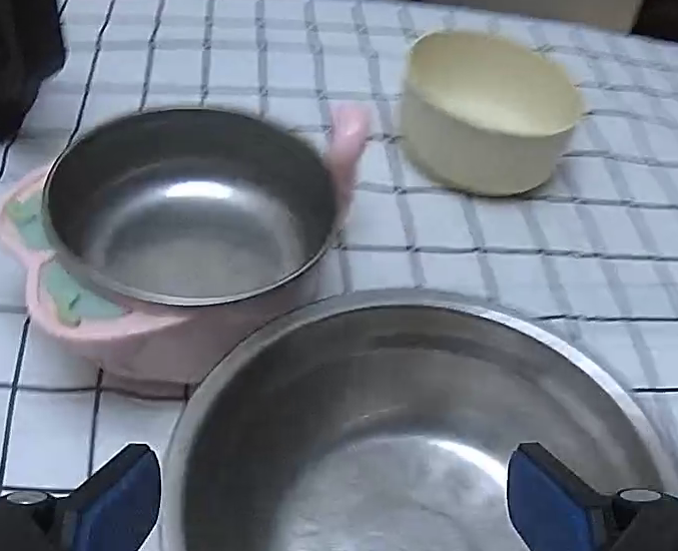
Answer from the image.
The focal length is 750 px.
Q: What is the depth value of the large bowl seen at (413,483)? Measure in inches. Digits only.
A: 11.8
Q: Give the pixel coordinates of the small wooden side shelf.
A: Can't see any small wooden side shelf.
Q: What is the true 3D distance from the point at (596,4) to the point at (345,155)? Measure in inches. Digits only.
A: 46.0
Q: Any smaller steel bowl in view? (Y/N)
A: Y.
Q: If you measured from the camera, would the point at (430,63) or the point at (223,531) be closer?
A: point at (223,531)
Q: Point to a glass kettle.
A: Glass kettle not visible.
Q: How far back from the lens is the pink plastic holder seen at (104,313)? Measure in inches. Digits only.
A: 10.2
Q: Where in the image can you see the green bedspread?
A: Not visible.
